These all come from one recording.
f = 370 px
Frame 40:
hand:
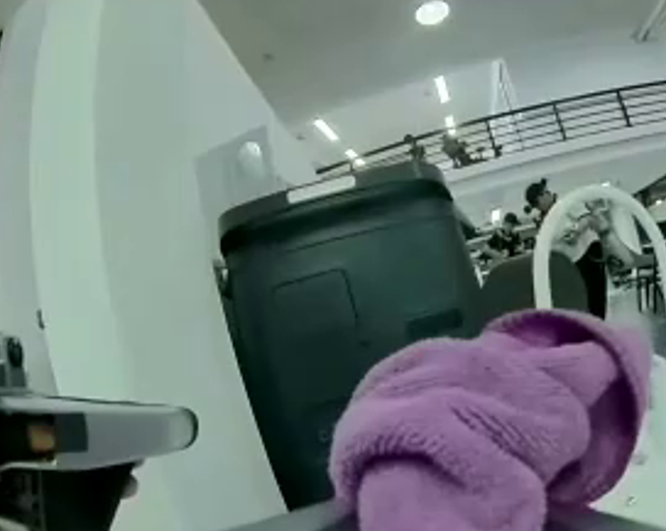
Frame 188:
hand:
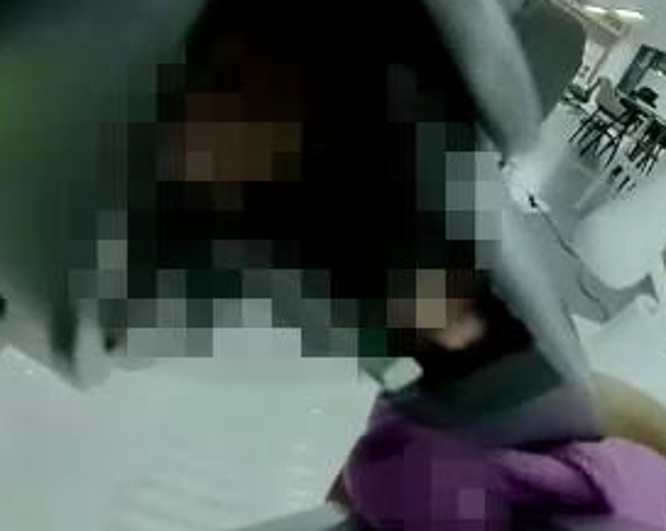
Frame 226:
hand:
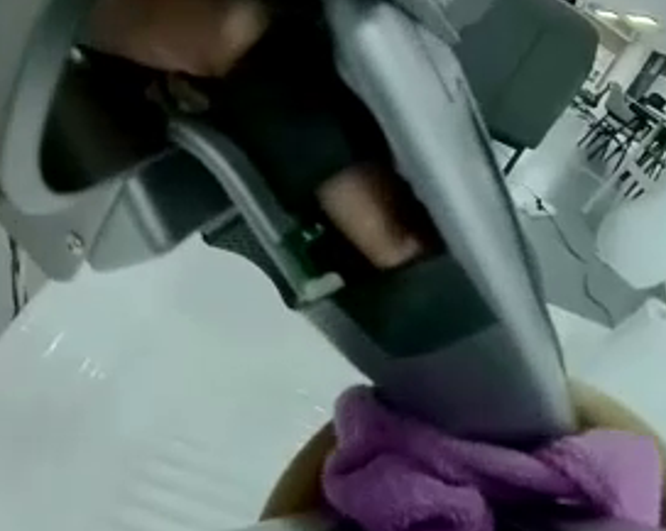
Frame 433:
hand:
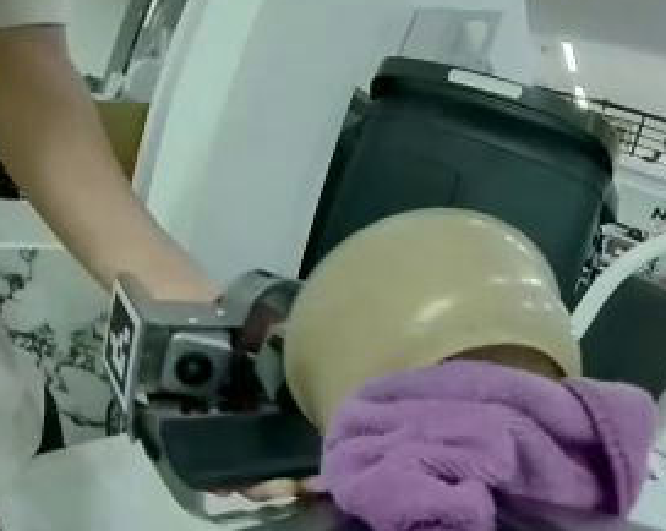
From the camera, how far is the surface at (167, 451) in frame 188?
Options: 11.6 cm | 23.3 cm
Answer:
23.3 cm
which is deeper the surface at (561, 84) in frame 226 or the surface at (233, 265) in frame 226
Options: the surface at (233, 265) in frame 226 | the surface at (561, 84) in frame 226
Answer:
the surface at (561, 84) in frame 226
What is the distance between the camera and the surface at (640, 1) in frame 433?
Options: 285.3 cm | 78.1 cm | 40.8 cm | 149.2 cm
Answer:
285.3 cm
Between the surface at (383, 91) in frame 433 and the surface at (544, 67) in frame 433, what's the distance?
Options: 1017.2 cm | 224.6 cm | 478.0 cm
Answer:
478.0 cm
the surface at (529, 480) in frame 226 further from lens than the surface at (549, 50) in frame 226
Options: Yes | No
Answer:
No
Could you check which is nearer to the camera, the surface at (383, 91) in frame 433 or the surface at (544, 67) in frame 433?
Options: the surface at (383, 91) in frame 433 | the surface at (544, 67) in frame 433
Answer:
the surface at (383, 91) in frame 433
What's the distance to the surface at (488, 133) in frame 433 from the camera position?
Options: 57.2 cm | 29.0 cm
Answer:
57.2 cm
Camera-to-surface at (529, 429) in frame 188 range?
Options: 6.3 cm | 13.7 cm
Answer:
6.3 cm
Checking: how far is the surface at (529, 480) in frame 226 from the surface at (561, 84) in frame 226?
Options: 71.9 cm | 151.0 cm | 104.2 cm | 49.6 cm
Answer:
104.2 cm
